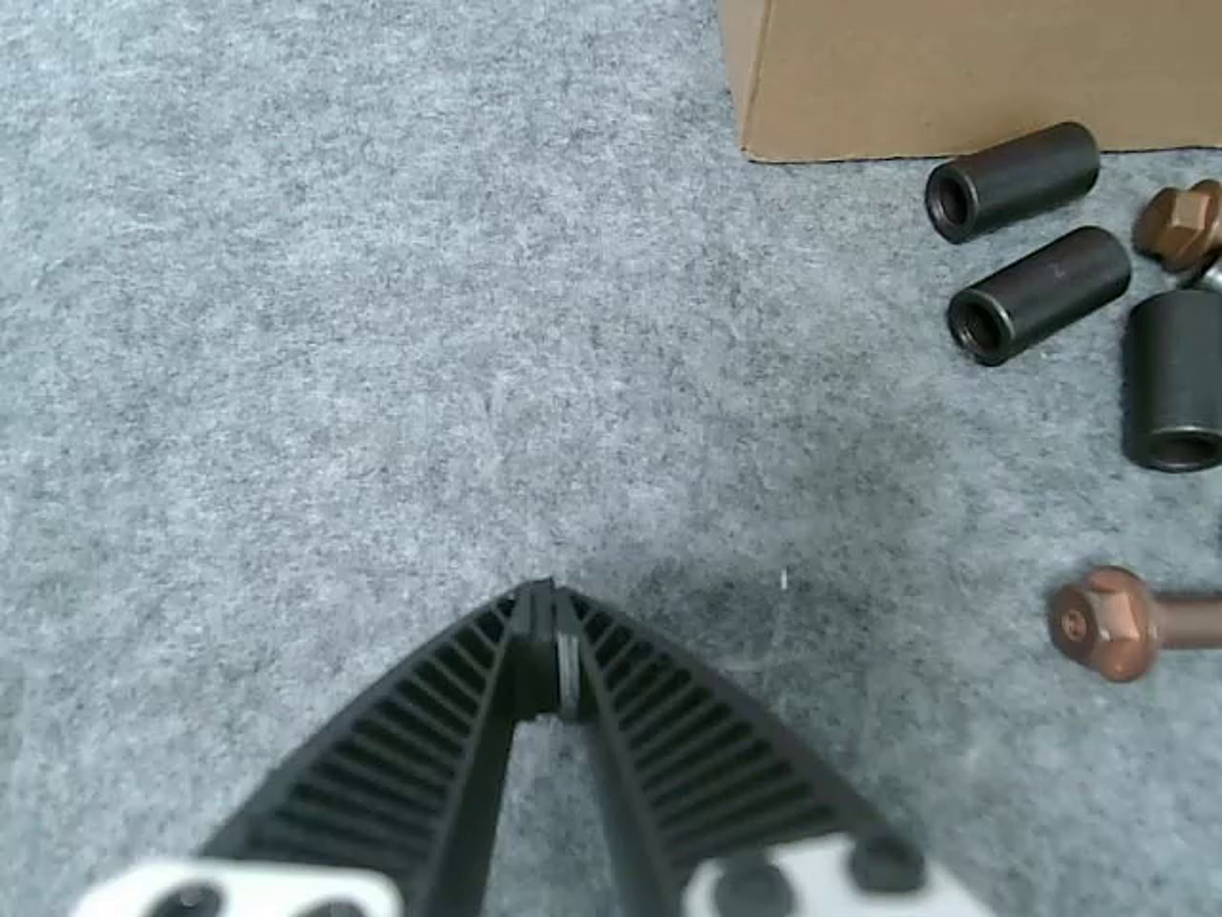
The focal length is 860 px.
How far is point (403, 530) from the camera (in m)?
0.173
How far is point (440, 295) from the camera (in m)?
0.198
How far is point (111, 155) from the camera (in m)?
0.216
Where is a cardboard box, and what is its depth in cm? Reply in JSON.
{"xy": [833, 77], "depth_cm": 19.1}
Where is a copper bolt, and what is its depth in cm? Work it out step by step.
Pixel: (1110, 621)
Opposite edges: (1119, 680), (1147, 589)
Apparent span = sqrt((1147 - 1119)**2 + (680 - 589)**2) = 95 px
Real span ~ 1.7 cm
Depth = focal length * real span / apparent span = 860 * 1.7 / 95 = 15.4 cm
